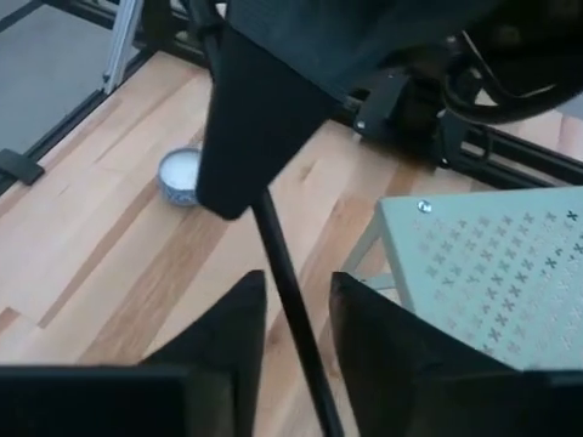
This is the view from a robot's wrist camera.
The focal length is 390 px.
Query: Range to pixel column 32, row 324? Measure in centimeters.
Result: Approximately 33.7 centimeters
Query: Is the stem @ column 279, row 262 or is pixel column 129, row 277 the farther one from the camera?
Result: Pixel column 129, row 277
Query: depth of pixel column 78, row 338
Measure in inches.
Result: Approximately 13.3 inches
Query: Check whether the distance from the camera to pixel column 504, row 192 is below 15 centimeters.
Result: Nope
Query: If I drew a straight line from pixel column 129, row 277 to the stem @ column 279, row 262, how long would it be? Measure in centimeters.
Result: Approximately 31.6 centimeters
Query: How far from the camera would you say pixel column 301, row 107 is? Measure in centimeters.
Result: Approximately 9.9 centimeters
